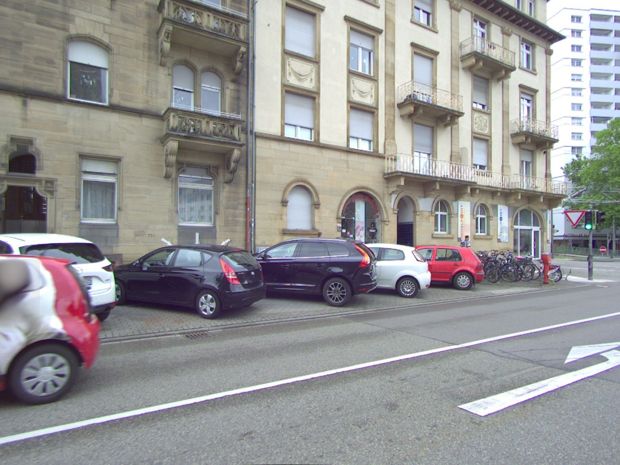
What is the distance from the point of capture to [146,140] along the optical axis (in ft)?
42.3

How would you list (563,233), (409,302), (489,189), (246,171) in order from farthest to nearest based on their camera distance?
(563,233) → (489,189) → (246,171) → (409,302)

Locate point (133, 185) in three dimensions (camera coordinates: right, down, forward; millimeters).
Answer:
(-5980, -1527, 12640)

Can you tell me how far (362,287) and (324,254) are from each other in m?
1.25

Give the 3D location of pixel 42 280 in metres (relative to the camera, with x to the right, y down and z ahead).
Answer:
(-2.65, 0.46, 3.64)

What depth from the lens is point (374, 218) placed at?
1948cm

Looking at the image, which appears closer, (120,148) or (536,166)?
(120,148)

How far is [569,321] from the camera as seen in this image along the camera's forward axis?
26.2ft

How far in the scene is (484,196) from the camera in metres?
23.7

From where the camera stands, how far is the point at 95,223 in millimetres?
11993

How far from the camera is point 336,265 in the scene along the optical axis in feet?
31.6

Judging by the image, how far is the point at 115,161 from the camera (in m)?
12.5

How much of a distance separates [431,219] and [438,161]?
317 centimetres

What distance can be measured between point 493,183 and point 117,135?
67.3 feet

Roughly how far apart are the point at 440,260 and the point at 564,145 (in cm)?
7980

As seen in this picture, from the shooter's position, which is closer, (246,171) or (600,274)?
(246,171)

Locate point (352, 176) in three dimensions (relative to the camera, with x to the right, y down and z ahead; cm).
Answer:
(199, -250, 1805)

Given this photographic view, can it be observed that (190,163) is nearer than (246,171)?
Yes

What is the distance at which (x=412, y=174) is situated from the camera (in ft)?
62.6

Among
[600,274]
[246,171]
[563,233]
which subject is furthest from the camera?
[563,233]

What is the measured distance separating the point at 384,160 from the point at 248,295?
42.2 feet

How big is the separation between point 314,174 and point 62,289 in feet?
44.7

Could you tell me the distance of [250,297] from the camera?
27.4 feet
